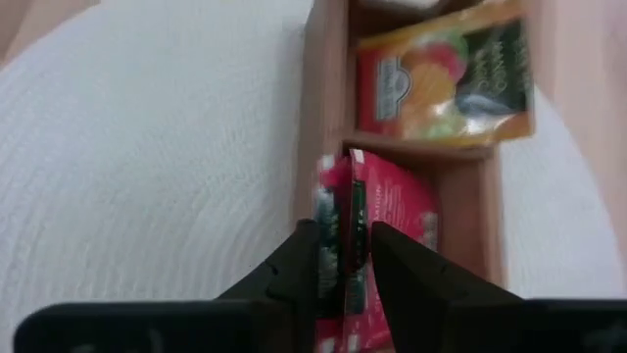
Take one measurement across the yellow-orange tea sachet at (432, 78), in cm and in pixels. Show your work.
Physical size ≈ 7.1 cm
Edge pixels: (356, 86), (530, 68)
Size in the image = √((530 − 356)² + (86 − 68)²) = 175 px
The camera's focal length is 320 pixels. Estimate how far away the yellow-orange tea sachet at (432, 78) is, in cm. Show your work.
Depth = focal length × physical size ÷ size in the image = 320 × 7.1 ÷ 175 = 13.0 cm
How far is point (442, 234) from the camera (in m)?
0.12
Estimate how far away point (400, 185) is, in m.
0.12
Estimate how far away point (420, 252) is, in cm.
8.0
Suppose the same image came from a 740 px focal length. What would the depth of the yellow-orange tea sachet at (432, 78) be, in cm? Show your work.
Depth = focal length × physical size ÷ size in the image = 740 × 7.1 ÷ 175 = 30.0 cm
